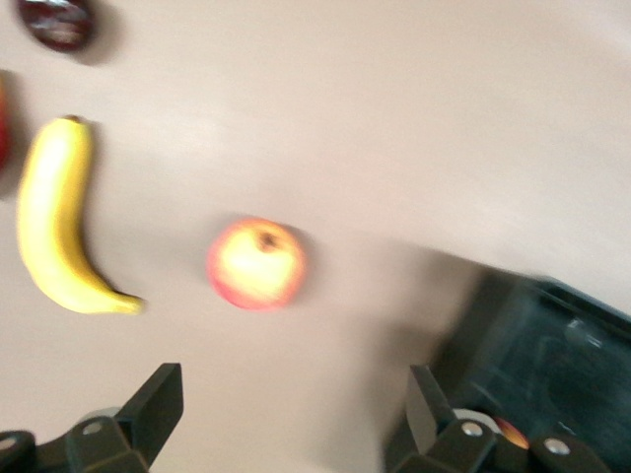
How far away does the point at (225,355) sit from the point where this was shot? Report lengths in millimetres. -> 385 millimeters.
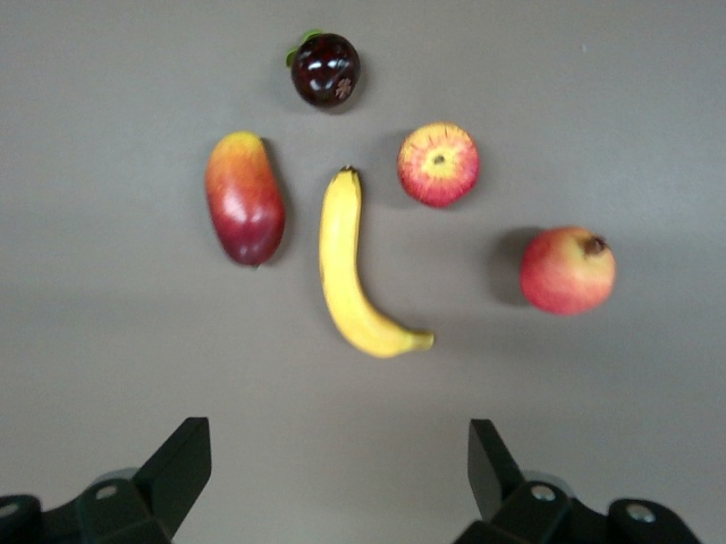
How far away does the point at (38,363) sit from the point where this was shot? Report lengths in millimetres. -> 477 millimeters.
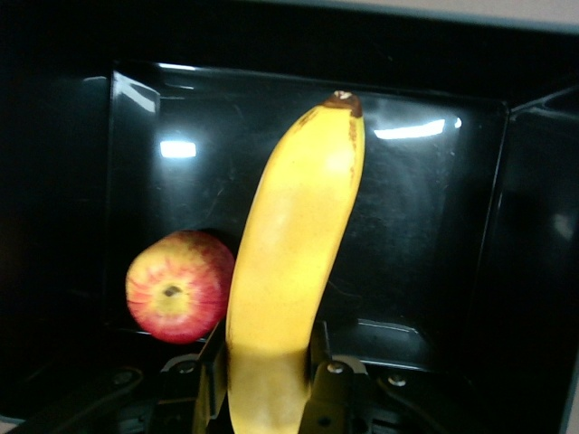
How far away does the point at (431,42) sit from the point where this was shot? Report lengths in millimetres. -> 175 millimeters.
